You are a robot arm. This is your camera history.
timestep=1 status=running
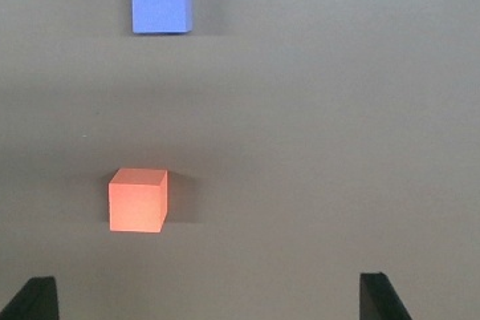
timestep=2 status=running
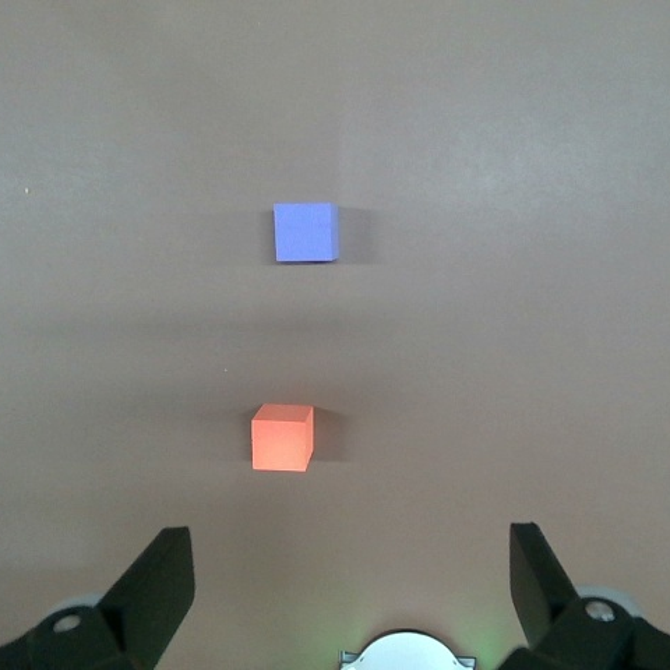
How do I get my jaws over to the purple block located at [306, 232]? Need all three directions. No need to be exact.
Left: 7 cm, up: 12 cm and forward: 42 cm
